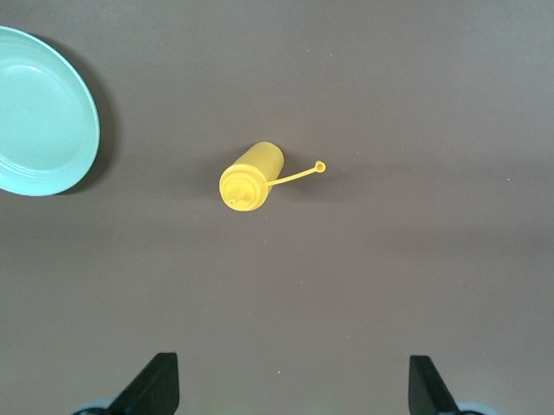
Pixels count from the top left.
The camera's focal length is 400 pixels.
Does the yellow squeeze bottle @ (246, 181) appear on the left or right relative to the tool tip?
left
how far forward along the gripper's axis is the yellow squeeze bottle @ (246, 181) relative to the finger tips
21.7 cm
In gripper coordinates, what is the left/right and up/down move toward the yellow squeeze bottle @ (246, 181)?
5.9 cm to the left, 7.3 cm up
